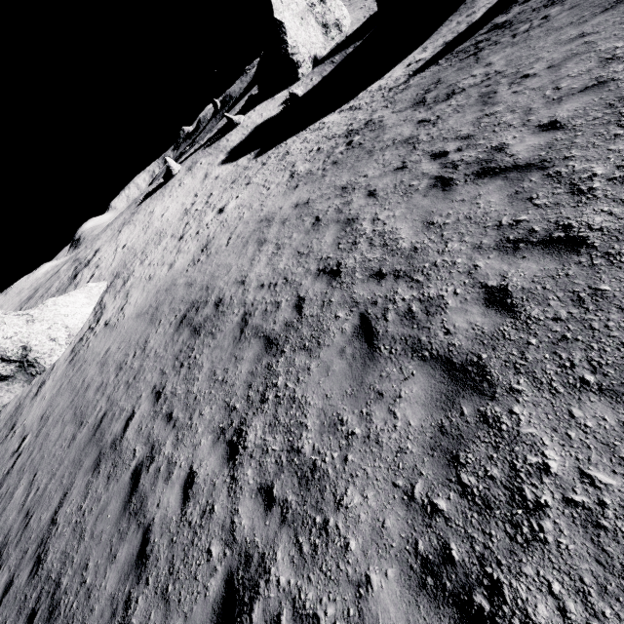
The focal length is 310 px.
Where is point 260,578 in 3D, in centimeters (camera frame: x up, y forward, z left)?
(-315, 368, 60)

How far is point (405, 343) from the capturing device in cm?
456

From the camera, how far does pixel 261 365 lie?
6523 mm

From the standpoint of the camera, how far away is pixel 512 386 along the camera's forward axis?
3289 millimetres

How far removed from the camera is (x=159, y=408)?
8000 mm

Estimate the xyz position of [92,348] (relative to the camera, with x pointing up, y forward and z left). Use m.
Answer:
(-1.77, 15.06, 10.61)

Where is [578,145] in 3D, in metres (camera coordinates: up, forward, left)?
(2.63, 4.93, -4.21)

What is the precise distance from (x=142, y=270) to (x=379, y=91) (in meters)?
18.8

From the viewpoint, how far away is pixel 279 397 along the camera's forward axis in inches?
218

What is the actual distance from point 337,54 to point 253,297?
39569mm

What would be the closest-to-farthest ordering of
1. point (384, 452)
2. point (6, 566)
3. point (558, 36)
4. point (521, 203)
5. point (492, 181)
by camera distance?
point (384, 452)
point (521, 203)
point (492, 181)
point (6, 566)
point (558, 36)

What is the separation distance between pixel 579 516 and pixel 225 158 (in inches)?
1331

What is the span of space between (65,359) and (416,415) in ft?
61.4

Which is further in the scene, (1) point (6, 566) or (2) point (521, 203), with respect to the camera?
(1) point (6, 566)

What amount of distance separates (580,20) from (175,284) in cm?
1603

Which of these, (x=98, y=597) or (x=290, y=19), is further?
(x=290, y=19)

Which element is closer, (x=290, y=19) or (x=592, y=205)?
(x=592, y=205)

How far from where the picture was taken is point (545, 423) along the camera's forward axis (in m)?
2.91

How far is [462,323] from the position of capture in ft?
13.7

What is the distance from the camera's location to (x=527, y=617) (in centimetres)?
226

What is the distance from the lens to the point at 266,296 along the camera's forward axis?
8.45 m

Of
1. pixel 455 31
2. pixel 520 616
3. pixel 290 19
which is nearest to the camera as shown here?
pixel 520 616

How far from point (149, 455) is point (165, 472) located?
0.97 metres
